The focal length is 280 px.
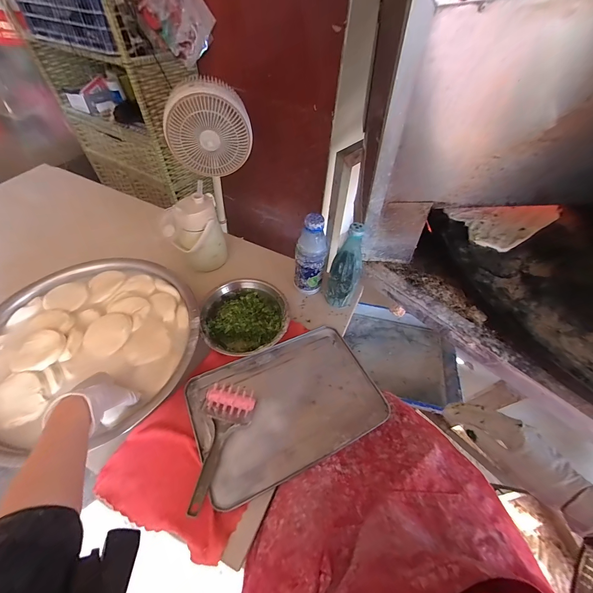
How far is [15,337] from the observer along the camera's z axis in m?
0.50

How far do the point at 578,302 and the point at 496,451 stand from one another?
0.36m

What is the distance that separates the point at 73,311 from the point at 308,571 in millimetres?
580

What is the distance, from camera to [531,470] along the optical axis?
0.34 metres

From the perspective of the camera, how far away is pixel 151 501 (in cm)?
44.9

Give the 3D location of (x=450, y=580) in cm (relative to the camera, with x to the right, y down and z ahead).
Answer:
(18.1, 33.4, 33.2)

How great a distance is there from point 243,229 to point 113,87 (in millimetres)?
811

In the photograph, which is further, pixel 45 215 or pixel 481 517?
pixel 45 215

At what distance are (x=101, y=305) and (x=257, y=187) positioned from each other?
39.55 inches

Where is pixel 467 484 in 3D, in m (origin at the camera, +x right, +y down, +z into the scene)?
(0.290, 0.319, 0.478)

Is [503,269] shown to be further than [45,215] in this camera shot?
No

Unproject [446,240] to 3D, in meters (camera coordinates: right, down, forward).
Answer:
(0.321, -0.119, 0.604)

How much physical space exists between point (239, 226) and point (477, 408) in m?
1.41

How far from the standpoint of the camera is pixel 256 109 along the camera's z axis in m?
1.14

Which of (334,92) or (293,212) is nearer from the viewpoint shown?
(334,92)

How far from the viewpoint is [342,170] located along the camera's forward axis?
98.8 centimetres

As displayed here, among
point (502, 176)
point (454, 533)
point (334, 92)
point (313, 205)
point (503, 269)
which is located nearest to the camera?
point (454, 533)

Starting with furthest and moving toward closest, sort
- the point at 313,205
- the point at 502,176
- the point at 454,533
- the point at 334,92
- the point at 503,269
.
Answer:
the point at 313,205
the point at 334,92
the point at 503,269
the point at 502,176
the point at 454,533

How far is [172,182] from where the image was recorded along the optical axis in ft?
3.96

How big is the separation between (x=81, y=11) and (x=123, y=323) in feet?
3.28

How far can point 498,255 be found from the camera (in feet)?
1.90

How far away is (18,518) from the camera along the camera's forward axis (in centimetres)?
23.0

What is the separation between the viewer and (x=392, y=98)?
36.5cm
